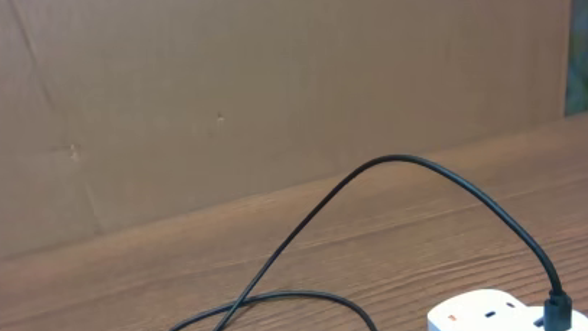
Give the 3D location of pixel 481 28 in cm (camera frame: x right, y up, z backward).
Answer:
(23.8, 17.3, -61.5)

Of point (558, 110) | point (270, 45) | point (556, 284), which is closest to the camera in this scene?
point (556, 284)

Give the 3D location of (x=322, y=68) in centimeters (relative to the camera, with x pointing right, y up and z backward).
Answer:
(3.5, 12.0, -59.8)

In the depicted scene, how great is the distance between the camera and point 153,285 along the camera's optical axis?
0.474 meters

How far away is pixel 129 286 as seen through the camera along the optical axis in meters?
0.479

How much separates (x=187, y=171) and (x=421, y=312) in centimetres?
36.1

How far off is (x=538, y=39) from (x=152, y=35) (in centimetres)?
49.0

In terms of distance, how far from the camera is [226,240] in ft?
1.748

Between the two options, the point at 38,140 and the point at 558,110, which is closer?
the point at 38,140

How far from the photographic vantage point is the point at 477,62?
628mm

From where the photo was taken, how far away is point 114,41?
21.68 inches

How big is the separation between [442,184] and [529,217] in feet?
0.379

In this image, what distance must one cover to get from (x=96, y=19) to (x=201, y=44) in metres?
0.122

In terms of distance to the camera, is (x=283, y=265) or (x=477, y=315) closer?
(x=477, y=315)

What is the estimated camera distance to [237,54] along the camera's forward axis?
22.72 inches

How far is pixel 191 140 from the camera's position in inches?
23.66

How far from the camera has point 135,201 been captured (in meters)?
0.613
